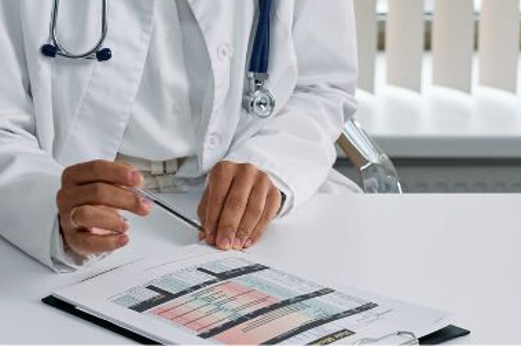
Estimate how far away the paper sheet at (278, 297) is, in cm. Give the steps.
Opposite edges: (67, 310), (444, 313)
Real size ≈ 31.3 cm
Apparent size = √((444 − 67)² + (313 − 310)²) = 377 px
Focal length ≈ 1500 px
Depth = focal length × real size ÷ apparent size = 1500 × 31.3 ÷ 377 = 124.5 cm
